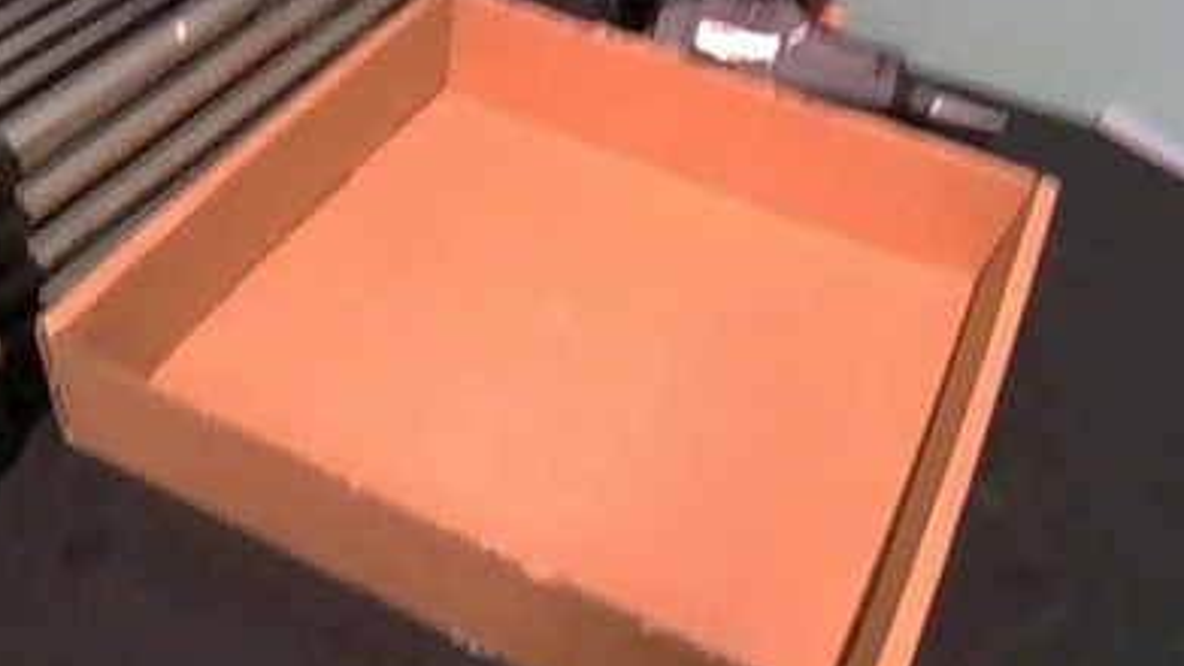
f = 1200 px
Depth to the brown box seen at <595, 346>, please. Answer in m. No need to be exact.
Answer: 0.33 metres
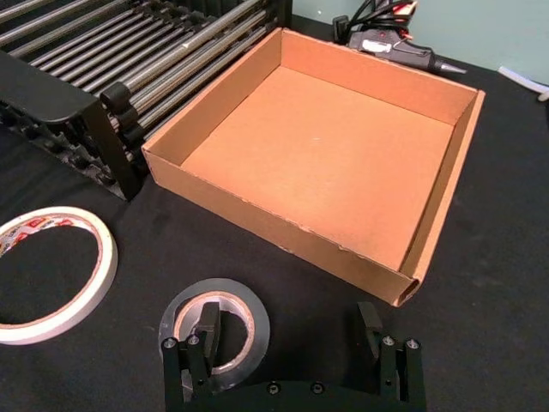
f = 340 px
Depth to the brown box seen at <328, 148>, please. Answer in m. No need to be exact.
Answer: 0.29 metres
